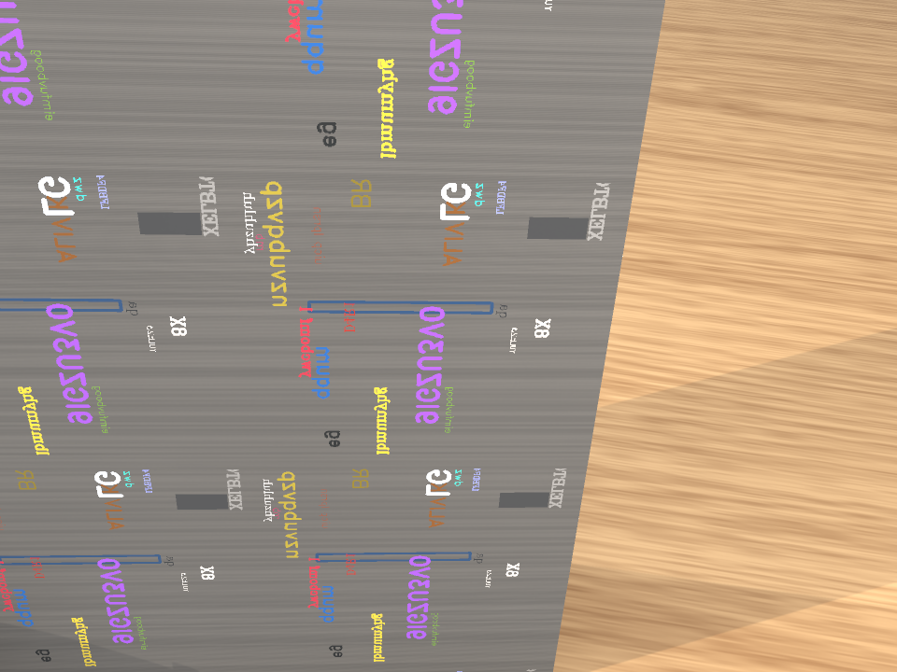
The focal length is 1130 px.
- Report the depth value at point column 578, row 282.
(A) 54.7 centimetres
(B) 14.4 centimetres
(C) 28.1 centimetres
- (C) 28.1 centimetres
- please estimate depth for point column 728, row 521
(A) 44.3 centimetres
(B) 99.5 centimetres
(C) 66.4 centimetres
(D) 149.2 centimetres
- (A) 44.3 centimetres
- If I'm looking through this camera, how far away is point column 489, row 251?
(A) 59.0 centimetres
(B) 27.4 centimetres
- (B) 27.4 centimetres
- whether point column 81, row 4 is farther from the viewer than point column 168, row 259
(A) Yes
(B) No
- (B) No
- Looking at this photo, what's the depth of point column 370, row 601?
(A) 17.0 centimetres
(B) 49.8 centimetres
(C) 34.8 centimetres
(D) 24.4 centimetres
- (C) 34.8 centimetres
- distance from point column 168, row 259 to point column 489, row 251?
(A) 7.7 centimetres
(B) 15.6 centimetres
(C) 3.8 centimetres
- (A) 7.7 centimetres
- From the camera, how far is point column 153, row 640?
(A) 76.9 centimetres
(B) 35.4 centimetres
- (B) 35.4 centimetres
- Point column 370, row 601 from point column 153, row 640, distance?
(A) 12.6 centimetres
(B) 3.8 centimetres
(C) 7.0 centimetres
- (C) 7.0 centimetres
